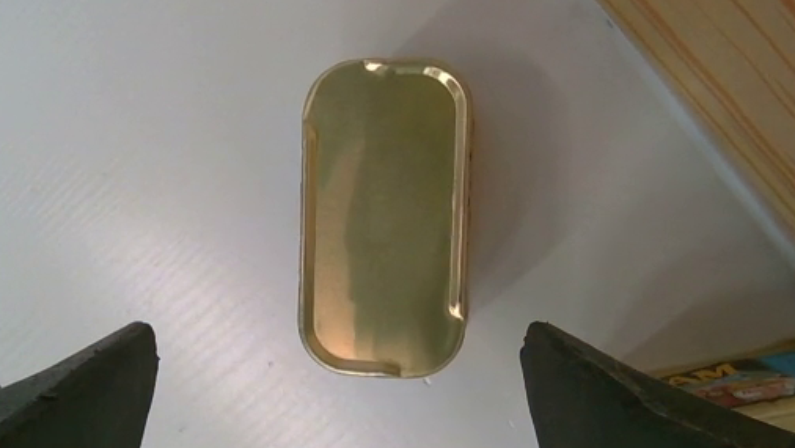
The gold tin at (384, 121): left or right of the hand?

right

Is the gold tin at (384, 121) beyond where the jaws end up after a 3 cm advance along their pointing direction? Return a boolean.

True

